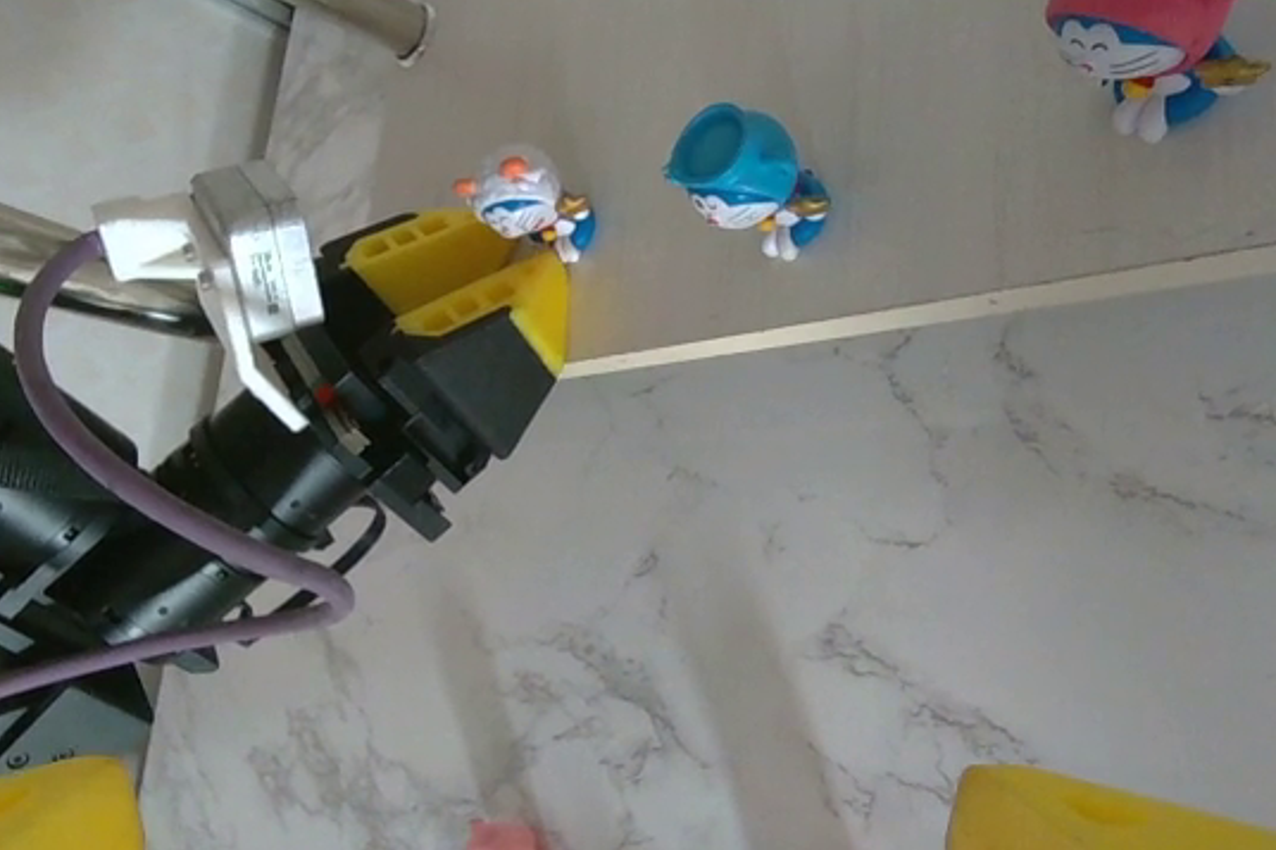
What width must the gripper clear to close on the blue toy at pixel (743, 167)?
Options: 2.8cm | 1.8cm | 4.4cm | 6.9cm
Answer: 2.8cm
From where this photo was taken, how far away is the red toy at pixel (1143, 13)?
Options: 16.4cm | 9.7cm | 27.5cm
Answer: 16.4cm
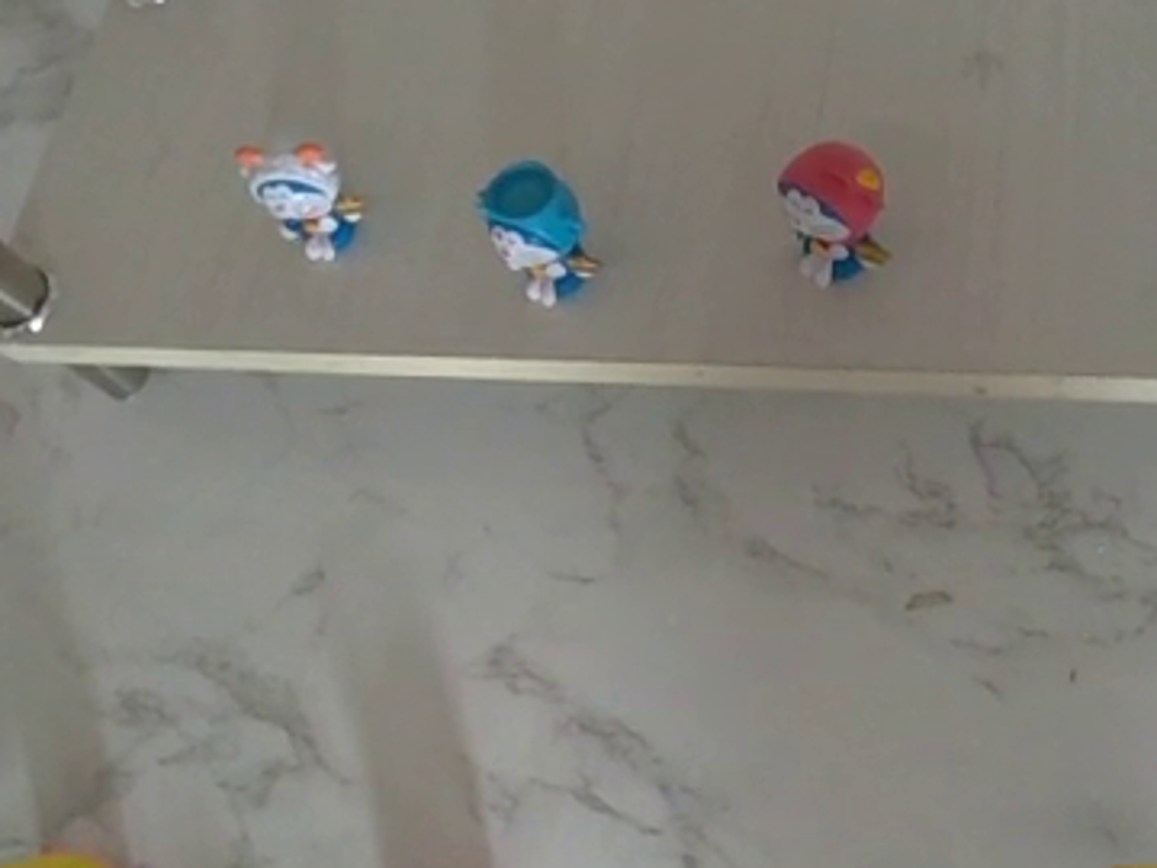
What width must the gripper clear to close on the whitish-blue toy at pixel (303, 197)?
Options: 2.9cm | 1.7cm
Answer: 2.9cm
From where this photo was taken, how far away is the red toy at pixel (830, 210)?
Options: 35.1cm | 54.0cm
Answer: 35.1cm
